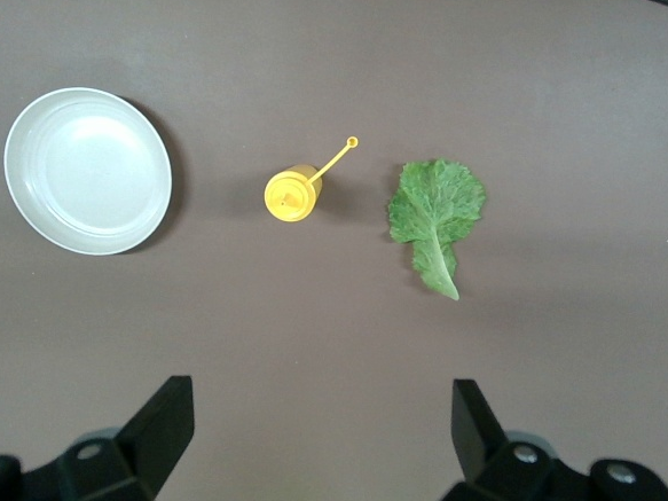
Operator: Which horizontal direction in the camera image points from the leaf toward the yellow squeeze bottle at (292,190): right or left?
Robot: Left
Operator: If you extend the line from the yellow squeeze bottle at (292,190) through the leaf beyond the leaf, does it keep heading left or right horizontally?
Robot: Right
